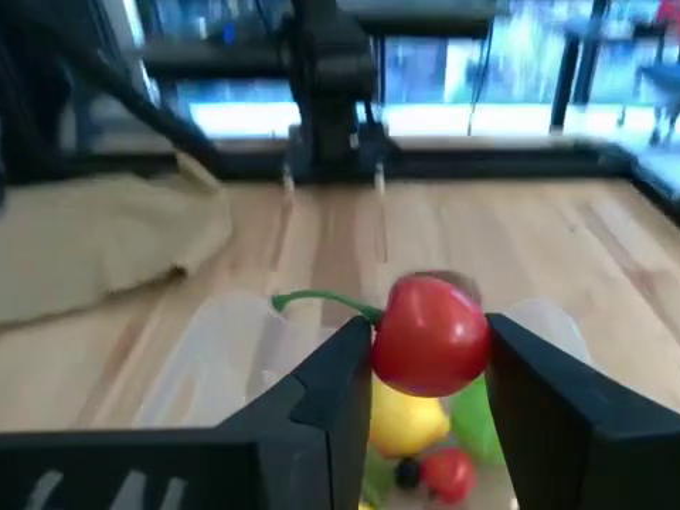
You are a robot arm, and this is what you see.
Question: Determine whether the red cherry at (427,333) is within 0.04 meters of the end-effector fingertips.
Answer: yes

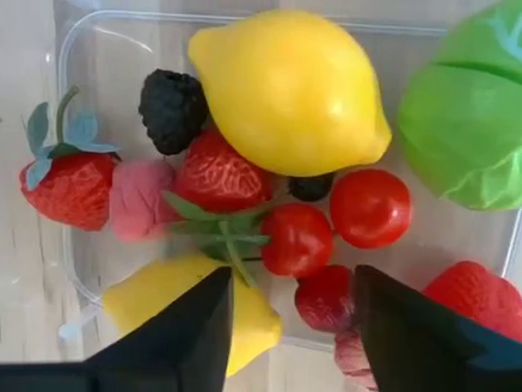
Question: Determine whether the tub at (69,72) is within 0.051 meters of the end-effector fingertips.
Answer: no

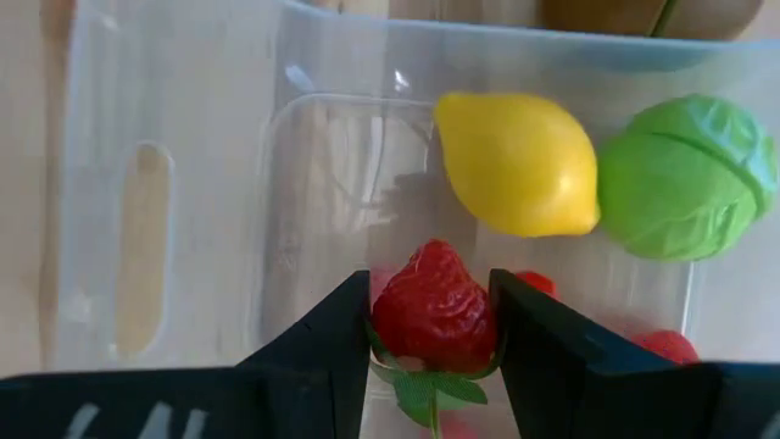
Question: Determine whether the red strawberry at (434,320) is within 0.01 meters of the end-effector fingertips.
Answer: no

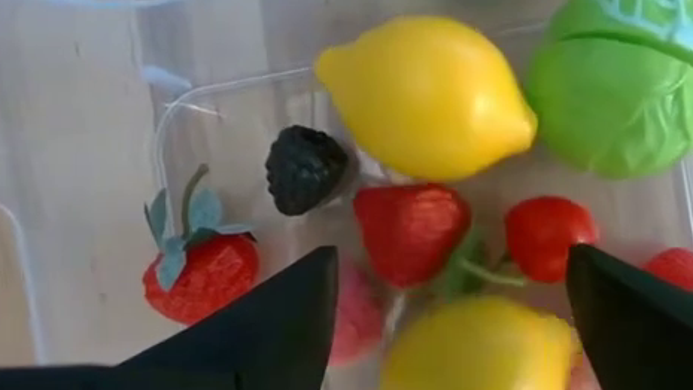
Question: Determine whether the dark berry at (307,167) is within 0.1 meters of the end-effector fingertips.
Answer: yes

